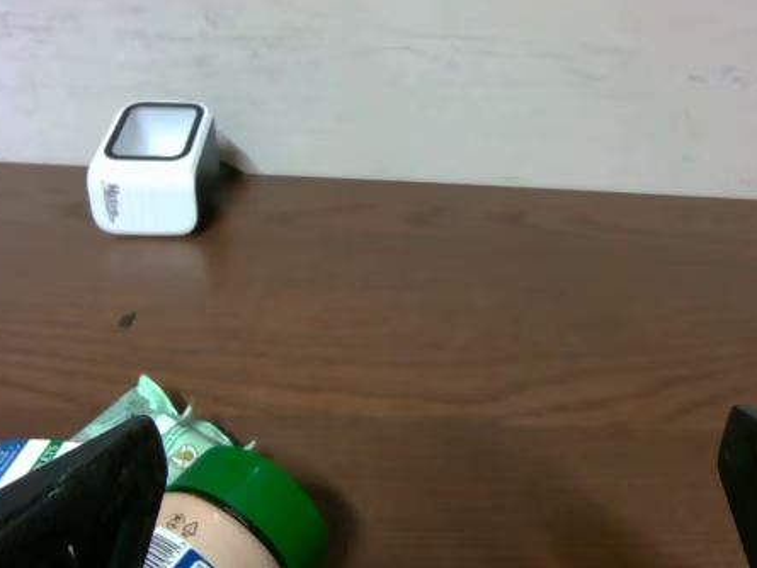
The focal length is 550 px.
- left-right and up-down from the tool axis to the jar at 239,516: Left: 6.9 centimetres, then down: 9.3 centimetres.
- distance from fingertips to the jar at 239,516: 13.4 centimetres.
